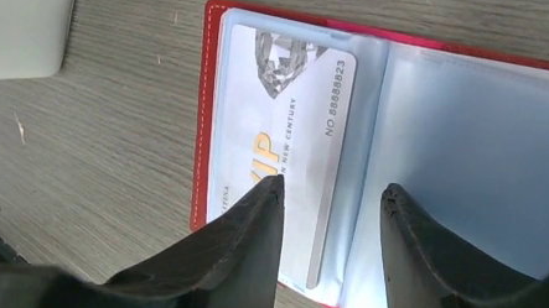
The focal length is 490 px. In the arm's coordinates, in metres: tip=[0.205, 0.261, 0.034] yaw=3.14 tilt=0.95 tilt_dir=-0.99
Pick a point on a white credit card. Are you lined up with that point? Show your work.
White credit card: pixel (283, 97)
Spot straight below the gripper: (350, 186)
Error right in the image ~ -0.025 m
Error up in the image ~ 0.029 m
Image right, in the arm's axes = (cos(yaw), sin(yaw)) = (cos(3.14), sin(3.14)) = (-1.000, 0.002)
Image up, in the arm's axes = (-sin(yaw), cos(yaw)) = (-0.002, -1.000)
Move = error right * image right + error up * image up = -0.025 * (-1.000, 0.002) + 0.029 * (-0.002, -1.000) = (0.025, -0.029) m
Goal = tip + move = (0.205, 0.261) + (0.025, -0.029) = (0.230, 0.232) m
Distance to move = sqrt(0.025**2 + (-0.029)**2) = 0.038 m
Lined up (within 0.02 m)? 0.038 >= 0.02, so no
